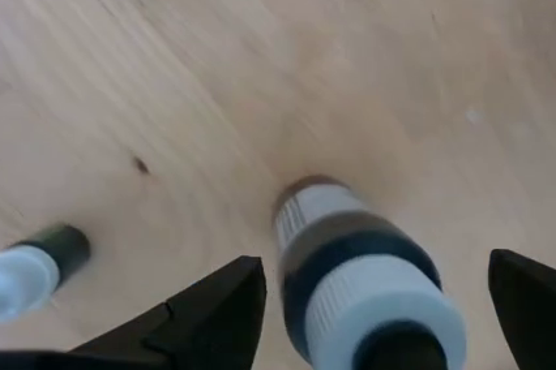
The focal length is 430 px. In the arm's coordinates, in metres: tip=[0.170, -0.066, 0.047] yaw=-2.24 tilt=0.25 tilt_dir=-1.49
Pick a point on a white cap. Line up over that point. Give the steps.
White cap: at (356, 302)
Going straight down, the gripper lands at: (381, 266)
Error right in the picture ≈ -0.014 m
Error up in the picture ≈ 0.004 m
Picture right, in the arm's axes = (cos(yaw), sin(yaw)) = (cos(-2.24), sin(-2.24)) = (-0.620, -0.784)
Picture up, in the arm's axes = (-sin(yaw), cos(yaw)) = (0.784, -0.620)
Move = error right * picture right + error up * picture up = -0.014 * (-0.620, -0.784) + 0.004 * (0.784, -0.620) = (0.012, 0.008) m
Goal = tip + move = (0.170, -0.066) + (0.012, 0.008) = (0.182, -0.058) m
Distance to move = sqrt(0.012^2 + 0.008^2) = 0.014 m
Lined up already (within 0.02 m)? 0.014 < 0.02, so yes
